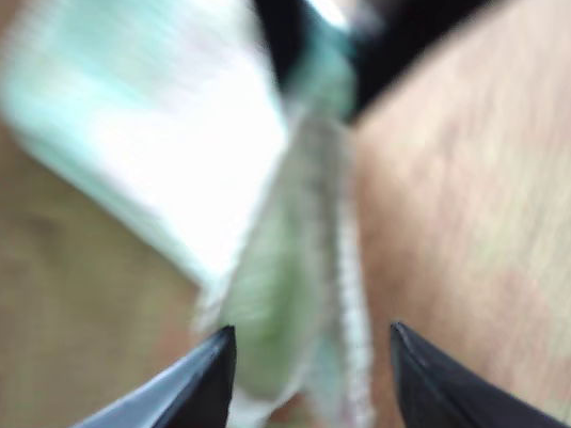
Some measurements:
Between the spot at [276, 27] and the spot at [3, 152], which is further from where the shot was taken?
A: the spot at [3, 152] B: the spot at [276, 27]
A
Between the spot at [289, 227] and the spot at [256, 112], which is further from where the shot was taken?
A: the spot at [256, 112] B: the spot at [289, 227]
A
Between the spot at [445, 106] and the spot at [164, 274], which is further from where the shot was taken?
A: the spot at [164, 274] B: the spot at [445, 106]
A
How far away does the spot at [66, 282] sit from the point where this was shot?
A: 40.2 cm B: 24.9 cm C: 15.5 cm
B
